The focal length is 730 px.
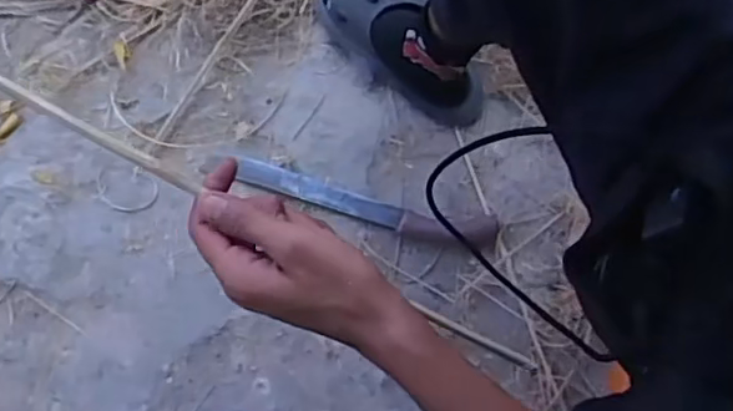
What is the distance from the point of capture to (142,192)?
1.049 meters

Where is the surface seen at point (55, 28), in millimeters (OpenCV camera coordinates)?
(-478, -273, 1124)

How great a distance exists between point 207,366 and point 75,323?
0.641 feet

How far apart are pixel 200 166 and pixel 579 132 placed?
567 millimetres

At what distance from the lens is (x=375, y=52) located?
3.450 ft

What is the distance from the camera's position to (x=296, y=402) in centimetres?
99.0

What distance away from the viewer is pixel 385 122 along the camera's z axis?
1055mm

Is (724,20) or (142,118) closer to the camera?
(724,20)

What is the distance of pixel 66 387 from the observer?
1002 mm

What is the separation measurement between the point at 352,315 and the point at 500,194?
2.143 ft

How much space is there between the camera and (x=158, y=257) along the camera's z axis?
102.8cm

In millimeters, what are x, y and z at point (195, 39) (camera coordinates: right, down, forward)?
(-260, -252, 1108)

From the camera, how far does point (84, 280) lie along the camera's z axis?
102.7cm

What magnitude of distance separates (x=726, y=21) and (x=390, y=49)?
1.840 feet

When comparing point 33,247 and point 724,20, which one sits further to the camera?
point 33,247

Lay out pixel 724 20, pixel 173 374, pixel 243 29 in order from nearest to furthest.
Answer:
pixel 724 20, pixel 173 374, pixel 243 29

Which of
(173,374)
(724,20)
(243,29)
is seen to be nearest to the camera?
(724,20)

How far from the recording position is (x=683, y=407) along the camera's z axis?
46.8cm

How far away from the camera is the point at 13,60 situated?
3.654ft

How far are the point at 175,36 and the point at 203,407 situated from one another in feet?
1.785

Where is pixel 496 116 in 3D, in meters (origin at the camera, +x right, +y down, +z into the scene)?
(0.191, -0.131, 1.072)

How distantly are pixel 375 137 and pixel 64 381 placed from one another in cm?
55.2
